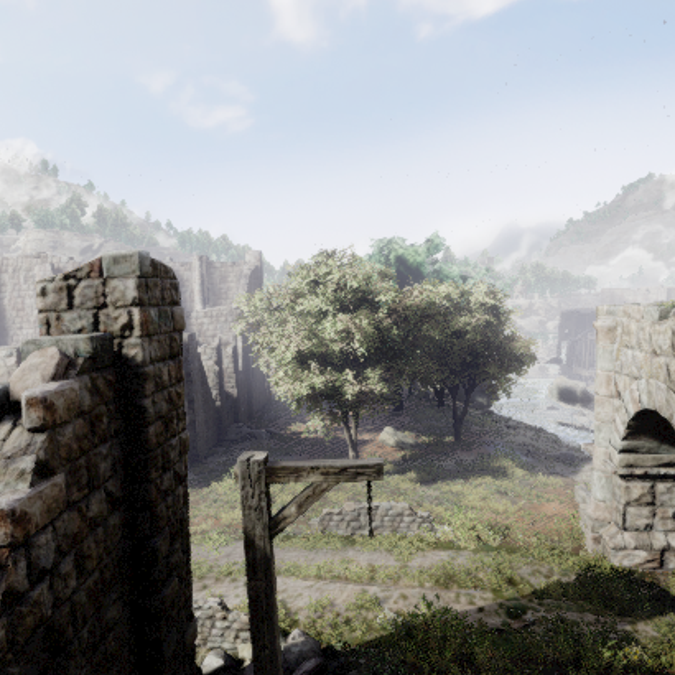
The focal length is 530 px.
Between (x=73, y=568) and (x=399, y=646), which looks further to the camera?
(x=399, y=646)

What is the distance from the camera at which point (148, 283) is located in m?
6.43

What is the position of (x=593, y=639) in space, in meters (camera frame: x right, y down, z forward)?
(4.63, 5.54, 9.53)

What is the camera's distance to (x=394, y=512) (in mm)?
14605

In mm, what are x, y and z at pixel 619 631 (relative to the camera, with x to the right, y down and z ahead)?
(5199, 5489, 9760)

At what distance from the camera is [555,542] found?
13.9 metres

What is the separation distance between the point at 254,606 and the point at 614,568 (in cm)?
1048

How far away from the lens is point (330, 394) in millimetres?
19911

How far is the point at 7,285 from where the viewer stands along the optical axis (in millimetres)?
38719

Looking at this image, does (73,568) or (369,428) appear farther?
(369,428)

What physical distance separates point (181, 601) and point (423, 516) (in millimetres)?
8880

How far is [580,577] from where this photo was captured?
11.6 m

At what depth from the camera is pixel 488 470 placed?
21007 millimetres

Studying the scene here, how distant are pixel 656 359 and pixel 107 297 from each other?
33.6ft

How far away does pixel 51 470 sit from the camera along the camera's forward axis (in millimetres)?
4598

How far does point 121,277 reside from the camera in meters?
6.17

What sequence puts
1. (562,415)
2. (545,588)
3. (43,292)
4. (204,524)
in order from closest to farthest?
(43,292)
(545,588)
(204,524)
(562,415)

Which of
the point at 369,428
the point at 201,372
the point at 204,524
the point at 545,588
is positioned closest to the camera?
the point at 545,588

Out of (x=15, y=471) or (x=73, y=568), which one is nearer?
(x=15, y=471)

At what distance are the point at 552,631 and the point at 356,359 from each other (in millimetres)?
11928

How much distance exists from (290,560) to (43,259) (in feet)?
115

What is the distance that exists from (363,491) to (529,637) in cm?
943

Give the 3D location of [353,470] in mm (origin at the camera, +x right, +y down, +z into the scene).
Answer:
(143, 1393, 5394)
